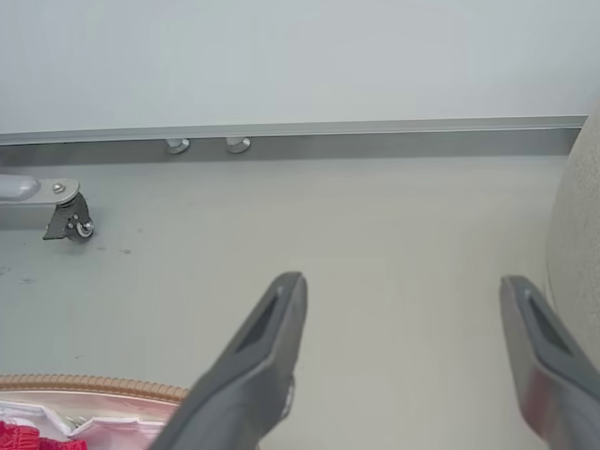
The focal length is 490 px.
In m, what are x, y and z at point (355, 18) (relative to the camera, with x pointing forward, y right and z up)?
(0.569, 0.066, 0.239)

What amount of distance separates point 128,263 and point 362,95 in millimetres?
380

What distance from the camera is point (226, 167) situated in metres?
0.788

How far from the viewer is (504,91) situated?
59.4cm

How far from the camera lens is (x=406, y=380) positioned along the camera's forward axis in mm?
483

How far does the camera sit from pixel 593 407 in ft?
0.215

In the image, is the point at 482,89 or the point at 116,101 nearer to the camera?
the point at 482,89

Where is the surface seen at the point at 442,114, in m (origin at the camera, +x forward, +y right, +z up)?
(0.636, 0.191, 0.149)

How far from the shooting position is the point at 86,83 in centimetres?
71.5

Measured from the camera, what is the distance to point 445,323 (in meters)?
0.517

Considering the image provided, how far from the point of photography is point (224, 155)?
0.808 metres

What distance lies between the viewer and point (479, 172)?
66.7 centimetres

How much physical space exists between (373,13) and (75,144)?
59.1 cm

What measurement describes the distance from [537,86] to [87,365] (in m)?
0.630

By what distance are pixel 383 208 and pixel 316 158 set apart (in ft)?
0.516

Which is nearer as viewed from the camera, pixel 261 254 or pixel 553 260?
pixel 553 260

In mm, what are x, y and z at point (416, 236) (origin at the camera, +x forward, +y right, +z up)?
(611, 150, -15)

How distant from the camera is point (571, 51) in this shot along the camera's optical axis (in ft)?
1.763

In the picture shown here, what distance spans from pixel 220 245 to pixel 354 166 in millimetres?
226

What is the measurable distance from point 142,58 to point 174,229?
22.4 cm

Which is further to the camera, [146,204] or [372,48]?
[146,204]

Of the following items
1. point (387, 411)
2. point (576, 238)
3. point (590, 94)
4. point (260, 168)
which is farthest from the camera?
point (260, 168)

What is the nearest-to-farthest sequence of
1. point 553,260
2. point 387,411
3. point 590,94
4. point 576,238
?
point 576,238, point 553,260, point 387,411, point 590,94
